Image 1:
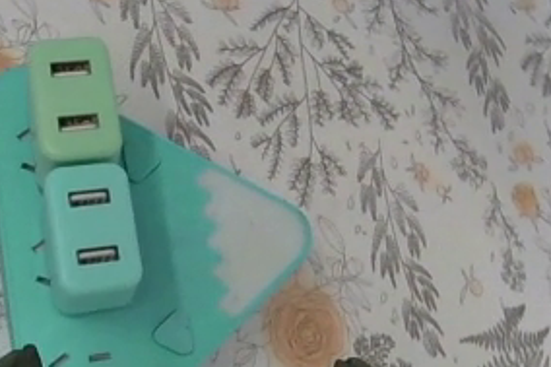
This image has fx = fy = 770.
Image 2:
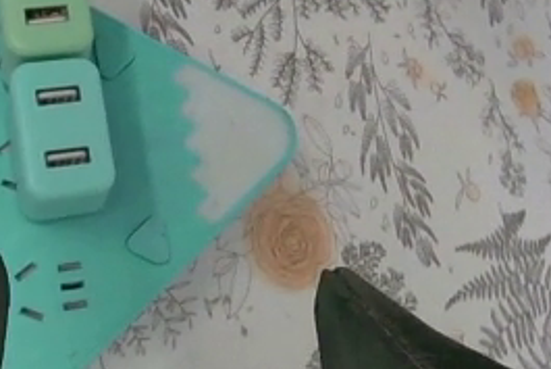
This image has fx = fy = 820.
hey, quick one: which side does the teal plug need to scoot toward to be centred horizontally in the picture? right
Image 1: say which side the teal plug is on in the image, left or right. left
